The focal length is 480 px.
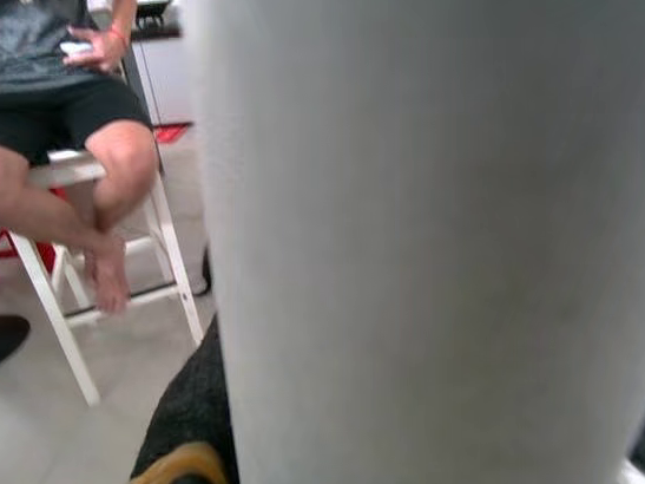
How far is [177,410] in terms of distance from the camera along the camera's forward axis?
6.7 centimetres

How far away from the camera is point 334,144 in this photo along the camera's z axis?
0.117ft

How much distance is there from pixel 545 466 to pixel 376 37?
0.041m

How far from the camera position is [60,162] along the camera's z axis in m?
1.052

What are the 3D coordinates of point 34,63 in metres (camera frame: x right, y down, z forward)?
(-0.669, -0.416, 1.095)

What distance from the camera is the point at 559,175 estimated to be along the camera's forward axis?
0.112 feet

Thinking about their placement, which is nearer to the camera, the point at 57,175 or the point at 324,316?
the point at 324,316

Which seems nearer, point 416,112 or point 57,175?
point 416,112

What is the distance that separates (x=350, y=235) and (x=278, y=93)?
0.012m

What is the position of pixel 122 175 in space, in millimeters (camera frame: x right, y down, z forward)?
(-445, -148, 1048)

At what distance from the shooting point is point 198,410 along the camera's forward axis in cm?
6.5

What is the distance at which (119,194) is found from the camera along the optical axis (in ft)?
3.535

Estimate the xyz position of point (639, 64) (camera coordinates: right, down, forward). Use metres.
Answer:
(0.022, -0.012, 0.032)

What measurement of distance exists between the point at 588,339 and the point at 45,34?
134.8cm

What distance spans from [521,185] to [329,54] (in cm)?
1.7

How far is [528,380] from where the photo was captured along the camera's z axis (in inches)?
1.58

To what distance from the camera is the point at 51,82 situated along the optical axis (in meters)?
1.080

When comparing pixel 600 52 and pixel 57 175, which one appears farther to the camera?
pixel 57 175

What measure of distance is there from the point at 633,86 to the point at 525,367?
0.90 inches

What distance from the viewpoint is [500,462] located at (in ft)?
0.143
